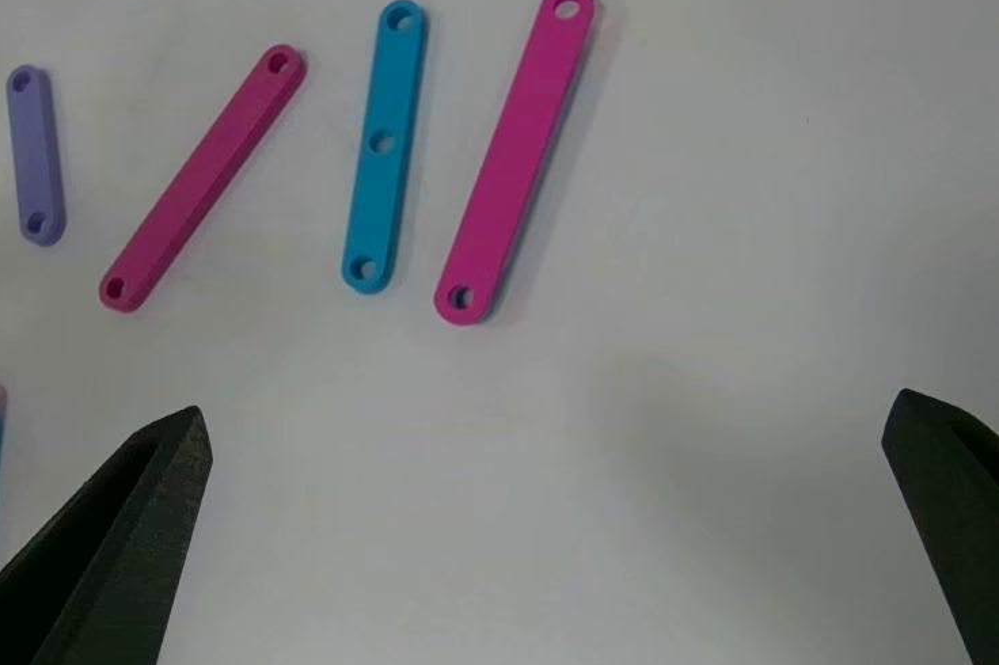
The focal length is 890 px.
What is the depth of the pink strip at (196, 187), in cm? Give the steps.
Real size ≈ 12.8 cm
Opposite edges: (110, 307), (295, 50)
Size in the image = sqrt((295 - 110)^2 + (307 - 50)^2) = 317 px
Depth = focal length * real size / size in the image = 890 * 12.8 / 317 = 35.9 cm
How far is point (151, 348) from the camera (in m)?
0.358
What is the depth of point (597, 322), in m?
0.307
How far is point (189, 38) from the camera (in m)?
0.380
